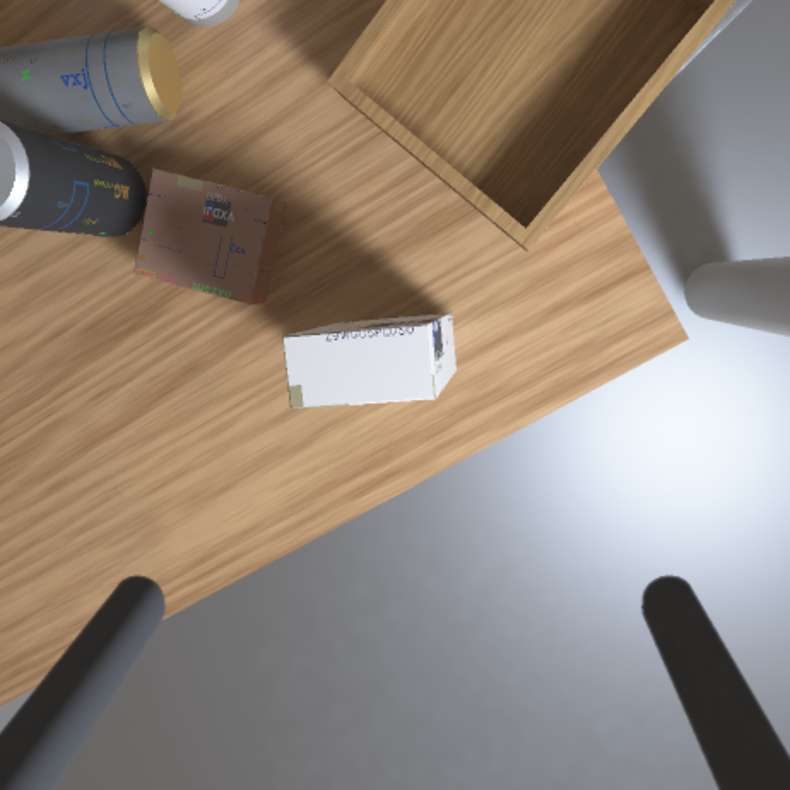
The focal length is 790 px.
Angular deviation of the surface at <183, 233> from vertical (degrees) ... 90 degrees
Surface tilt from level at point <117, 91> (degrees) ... 30 degrees
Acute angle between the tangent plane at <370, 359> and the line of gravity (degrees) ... 90 degrees
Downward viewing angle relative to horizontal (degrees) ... 78 degrees
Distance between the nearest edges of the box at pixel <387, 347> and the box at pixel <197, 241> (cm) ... 5 centimetres
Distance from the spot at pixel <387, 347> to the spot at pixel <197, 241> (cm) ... 17 centimetres
